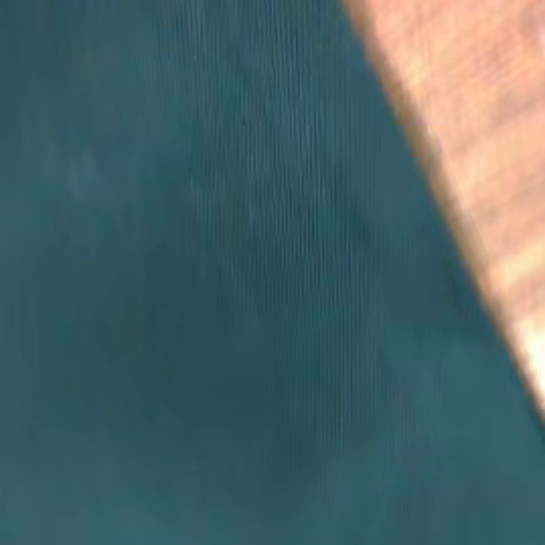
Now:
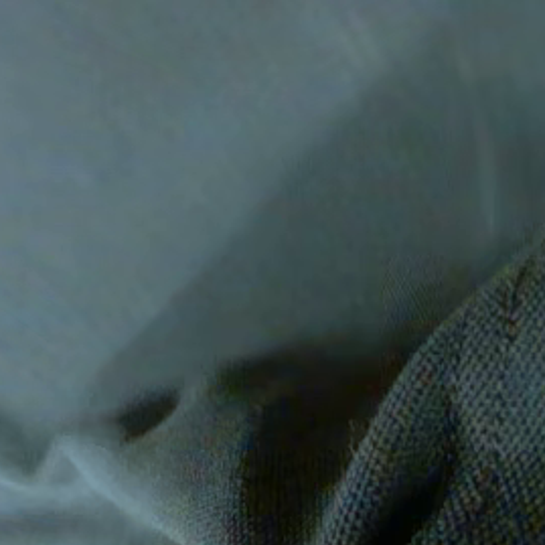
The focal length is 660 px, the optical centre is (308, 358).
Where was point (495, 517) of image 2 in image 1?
moved
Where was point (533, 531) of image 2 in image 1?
moved
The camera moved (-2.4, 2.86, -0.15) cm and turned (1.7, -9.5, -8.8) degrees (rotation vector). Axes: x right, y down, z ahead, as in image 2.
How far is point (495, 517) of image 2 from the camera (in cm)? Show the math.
Same point in image 1: it moved, so can't triangulate
Depth: about 8.2 cm
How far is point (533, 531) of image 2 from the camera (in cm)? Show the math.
Same point in image 1: it moved, so can't triangulate
Depth: about 8.1 cm
